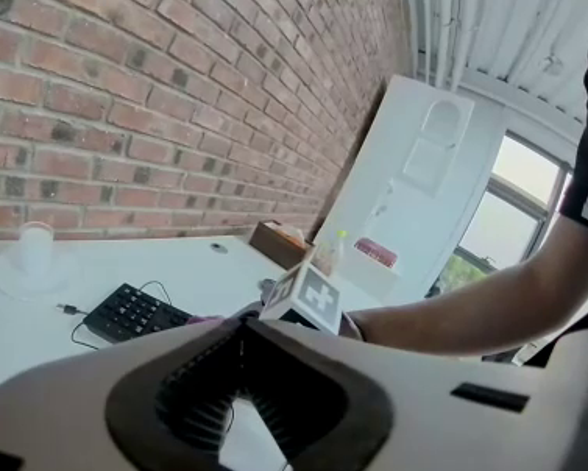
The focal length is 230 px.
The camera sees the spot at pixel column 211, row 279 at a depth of 547 mm.
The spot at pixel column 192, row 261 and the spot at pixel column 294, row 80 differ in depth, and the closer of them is the spot at pixel column 192, row 261.
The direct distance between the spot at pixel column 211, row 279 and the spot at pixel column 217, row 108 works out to 439 mm.
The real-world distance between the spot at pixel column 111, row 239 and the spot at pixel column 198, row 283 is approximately 246 mm.
